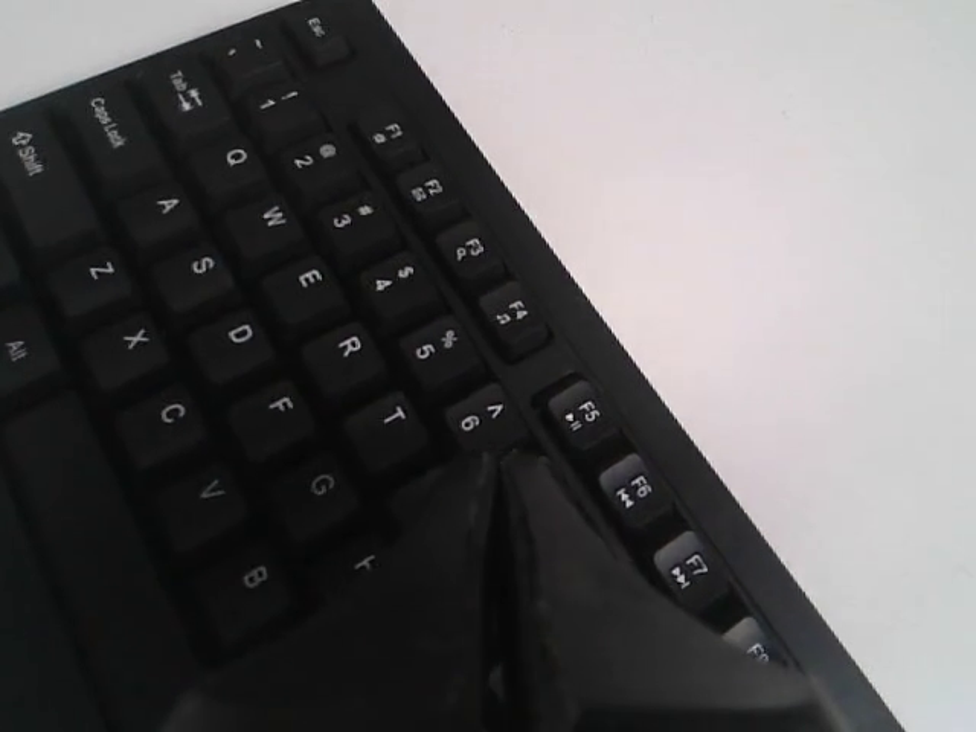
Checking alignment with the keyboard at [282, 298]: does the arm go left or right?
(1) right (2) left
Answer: (2)
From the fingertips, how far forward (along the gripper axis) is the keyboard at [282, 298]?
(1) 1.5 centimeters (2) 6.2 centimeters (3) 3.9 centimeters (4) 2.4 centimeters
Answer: (2)
